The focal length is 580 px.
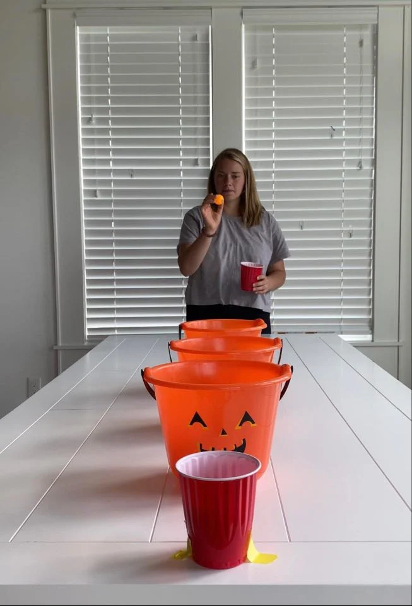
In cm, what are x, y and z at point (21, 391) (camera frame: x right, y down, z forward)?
(-82, 39, 258)

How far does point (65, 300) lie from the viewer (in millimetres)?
2529

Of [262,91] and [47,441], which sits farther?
[262,91]

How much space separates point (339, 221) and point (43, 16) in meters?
1.50

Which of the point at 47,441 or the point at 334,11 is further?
the point at 334,11

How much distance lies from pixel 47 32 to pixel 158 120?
569mm

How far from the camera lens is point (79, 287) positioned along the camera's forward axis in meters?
2.53

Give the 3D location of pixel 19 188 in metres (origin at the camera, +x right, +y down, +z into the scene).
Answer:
(-0.80, -0.49, 2.49)

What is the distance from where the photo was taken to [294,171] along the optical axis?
2520 mm

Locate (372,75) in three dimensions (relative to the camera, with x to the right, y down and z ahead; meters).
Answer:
(0.70, -0.96, 2.45)

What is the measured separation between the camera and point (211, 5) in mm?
2367

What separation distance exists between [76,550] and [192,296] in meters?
1.45

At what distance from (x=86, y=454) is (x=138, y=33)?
83.8 inches

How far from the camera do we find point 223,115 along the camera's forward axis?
96.4 inches

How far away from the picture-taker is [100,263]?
2545 millimetres

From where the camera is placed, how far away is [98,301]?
8.45ft

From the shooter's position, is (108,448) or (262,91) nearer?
(108,448)

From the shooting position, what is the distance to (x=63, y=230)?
250 centimetres

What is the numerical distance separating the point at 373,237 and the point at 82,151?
131 centimetres

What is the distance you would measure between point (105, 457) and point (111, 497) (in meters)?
0.13

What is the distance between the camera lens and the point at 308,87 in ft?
8.09
